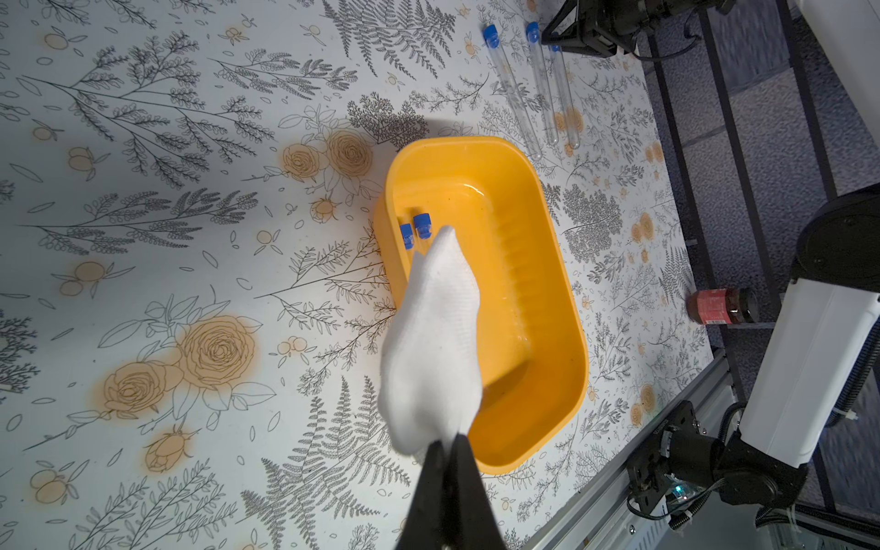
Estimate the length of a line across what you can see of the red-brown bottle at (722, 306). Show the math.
Real size ≈ 5.6 cm
Opposite edges: (722, 289), (723, 323)
Size in pixels = √((723 - 722)² + (323 - 289)²) = 34 px
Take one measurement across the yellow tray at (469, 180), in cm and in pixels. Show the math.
Real size ≈ 24.3 cm
Opposite edges: (437, 138), (529, 456)
Size in pixels = √((529 - 437)² + (456 - 138)²) = 331 px
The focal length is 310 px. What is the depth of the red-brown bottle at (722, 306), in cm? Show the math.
Distance from the camera = focal length × real size / size in pixels = 310 × 5.6 / 34 = 51.1 cm
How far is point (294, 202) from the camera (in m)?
0.240
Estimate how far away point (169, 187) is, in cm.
20.1
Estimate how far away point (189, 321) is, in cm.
19.6
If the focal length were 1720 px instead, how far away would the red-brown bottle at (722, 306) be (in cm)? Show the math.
Distance from the camera = focal length × real size / size in pixels = 1720 × 5.6 / 34 = 283.3 cm
